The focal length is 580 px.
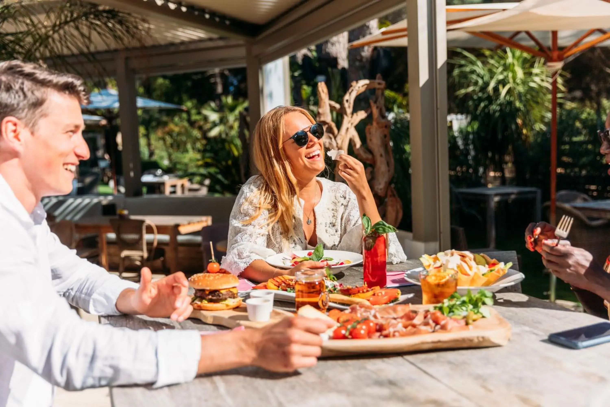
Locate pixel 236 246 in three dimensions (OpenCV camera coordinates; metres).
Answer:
(-0.32, 0.20, 2.68)

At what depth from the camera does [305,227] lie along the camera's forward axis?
3.04 meters

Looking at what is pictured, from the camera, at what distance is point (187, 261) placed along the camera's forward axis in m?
7.65

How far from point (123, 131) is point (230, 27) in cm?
332

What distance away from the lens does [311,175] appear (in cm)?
299

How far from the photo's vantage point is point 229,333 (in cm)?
143

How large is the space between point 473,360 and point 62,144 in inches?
46.4

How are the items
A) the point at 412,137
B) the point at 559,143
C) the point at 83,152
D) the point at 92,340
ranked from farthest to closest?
1. the point at 559,143
2. the point at 412,137
3. the point at 83,152
4. the point at 92,340

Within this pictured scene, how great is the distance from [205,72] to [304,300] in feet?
54.8

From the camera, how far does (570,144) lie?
8734 mm

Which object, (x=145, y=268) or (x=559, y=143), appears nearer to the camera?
(x=145, y=268)

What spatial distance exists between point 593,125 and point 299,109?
282 inches

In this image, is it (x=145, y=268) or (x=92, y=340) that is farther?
(x=145, y=268)

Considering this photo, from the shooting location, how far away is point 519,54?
909 centimetres

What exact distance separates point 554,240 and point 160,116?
1973cm

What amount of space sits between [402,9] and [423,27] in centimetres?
70

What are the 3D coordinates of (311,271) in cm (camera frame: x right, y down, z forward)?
(2, 22, 185)

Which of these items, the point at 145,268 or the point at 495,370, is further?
the point at 145,268

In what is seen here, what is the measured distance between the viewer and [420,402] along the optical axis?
123 cm

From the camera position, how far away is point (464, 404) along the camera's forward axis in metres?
1.20

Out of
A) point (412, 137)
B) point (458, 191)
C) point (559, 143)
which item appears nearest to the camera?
point (412, 137)

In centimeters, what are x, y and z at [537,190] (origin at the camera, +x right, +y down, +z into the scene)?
(299, -17, 746)

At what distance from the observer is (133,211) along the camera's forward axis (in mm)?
9492
